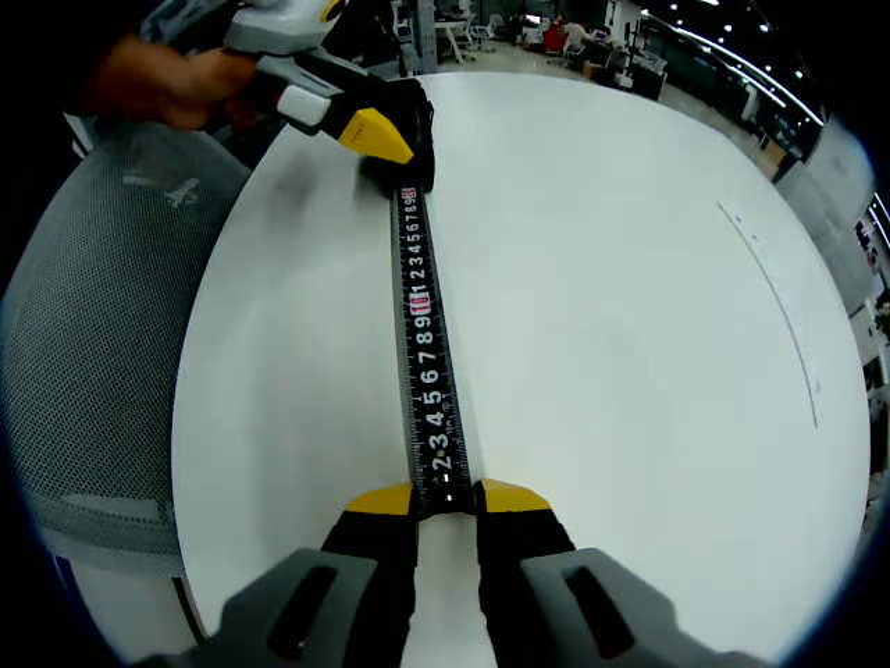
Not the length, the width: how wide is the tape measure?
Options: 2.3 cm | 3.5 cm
2.3 cm
